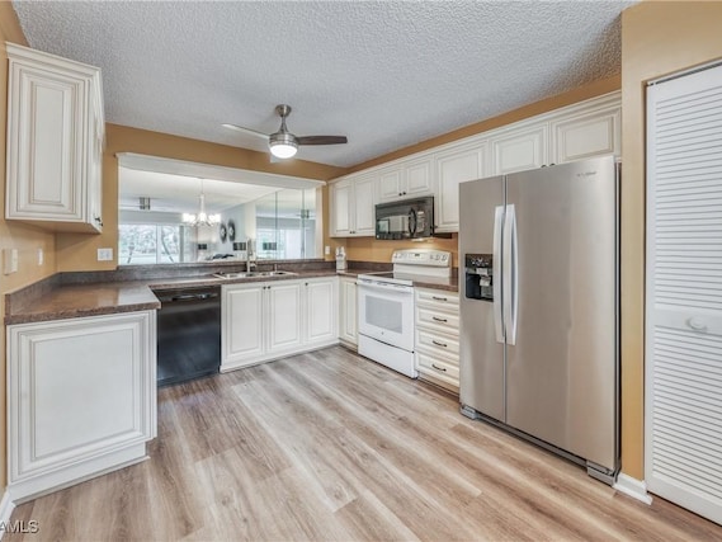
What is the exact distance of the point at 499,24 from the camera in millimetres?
1809

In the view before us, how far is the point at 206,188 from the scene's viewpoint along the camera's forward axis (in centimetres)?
404

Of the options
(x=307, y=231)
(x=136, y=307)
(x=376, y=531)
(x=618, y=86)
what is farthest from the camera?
(x=307, y=231)

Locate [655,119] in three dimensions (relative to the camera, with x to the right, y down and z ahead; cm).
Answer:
(141, -72, 160)

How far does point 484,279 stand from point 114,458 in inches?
98.4

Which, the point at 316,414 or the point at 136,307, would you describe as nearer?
the point at 136,307

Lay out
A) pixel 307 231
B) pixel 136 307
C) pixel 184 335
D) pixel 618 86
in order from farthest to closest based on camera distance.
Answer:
pixel 307 231, pixel 184 335, pixel 618 86, pixel 136 307

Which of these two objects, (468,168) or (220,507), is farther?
(468,168)

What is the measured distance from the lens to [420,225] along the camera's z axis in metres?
3.31

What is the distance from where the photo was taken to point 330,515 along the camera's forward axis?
60.2 inches

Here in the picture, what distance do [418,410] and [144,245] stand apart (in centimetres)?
338

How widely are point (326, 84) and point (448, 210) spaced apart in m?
1.54

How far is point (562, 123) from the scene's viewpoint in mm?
2407

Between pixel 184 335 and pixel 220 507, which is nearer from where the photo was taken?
pixel 220 507

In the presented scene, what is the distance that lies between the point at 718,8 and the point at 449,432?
2.53m

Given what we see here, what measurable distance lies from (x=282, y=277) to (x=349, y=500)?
2.37m

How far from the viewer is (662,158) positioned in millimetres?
1582

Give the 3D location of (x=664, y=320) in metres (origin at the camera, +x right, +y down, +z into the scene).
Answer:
(1.45, 0.24, 1.60)

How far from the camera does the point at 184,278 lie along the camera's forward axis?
336 cm

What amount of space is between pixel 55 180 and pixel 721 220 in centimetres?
313

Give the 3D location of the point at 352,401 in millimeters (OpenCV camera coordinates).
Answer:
(-76, 1051, 2646)

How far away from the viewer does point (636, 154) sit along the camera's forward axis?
1.65 metres

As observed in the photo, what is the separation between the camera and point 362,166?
15.3ft
